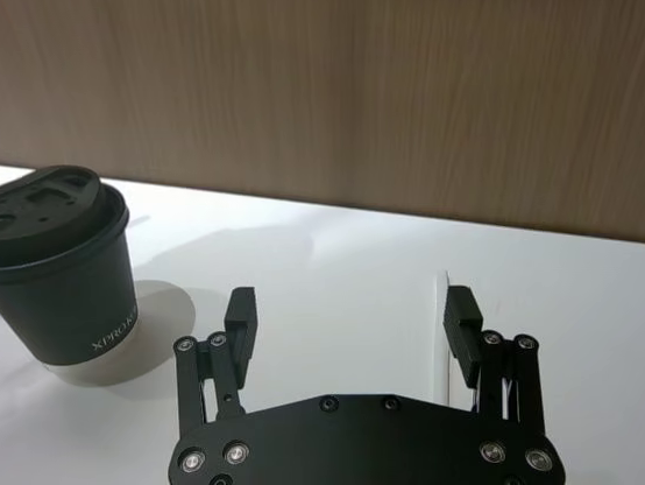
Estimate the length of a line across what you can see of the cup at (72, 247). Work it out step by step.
Actual span ~ 8.9 cm
Edge pixels: (1, 317), (124, 199)
Span in the image = sqrt((124 - 1)**2 + (317 - 199)**2) = 170 px
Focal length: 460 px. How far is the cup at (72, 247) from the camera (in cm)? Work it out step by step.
Distance from the camera = focal length * actual span / span in the image = 460 * 8.9 / 170 = 24.1 cm
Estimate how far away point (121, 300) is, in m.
0.272
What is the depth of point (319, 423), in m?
0.109
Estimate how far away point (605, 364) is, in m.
0.285
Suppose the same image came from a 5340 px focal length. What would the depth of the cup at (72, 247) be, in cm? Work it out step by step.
Distance from the camera = focal length * actual span / span in the image = 5340 * 8.9 / 170 = 279.6 cm
